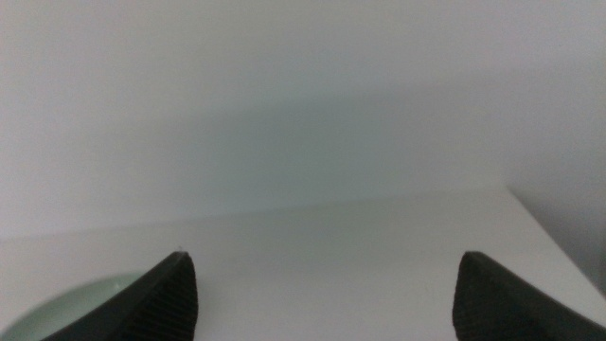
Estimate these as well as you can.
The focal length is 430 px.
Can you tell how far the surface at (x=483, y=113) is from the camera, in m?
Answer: Roughly 0.602 m
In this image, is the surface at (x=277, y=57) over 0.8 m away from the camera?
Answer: No
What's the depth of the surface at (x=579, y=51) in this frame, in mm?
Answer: Roughly 561 mm
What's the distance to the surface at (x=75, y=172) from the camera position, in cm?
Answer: Roughly 67.9 cm
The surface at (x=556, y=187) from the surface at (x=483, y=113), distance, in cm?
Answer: Roughly 16.2 cm
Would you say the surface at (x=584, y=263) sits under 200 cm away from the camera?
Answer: Yes
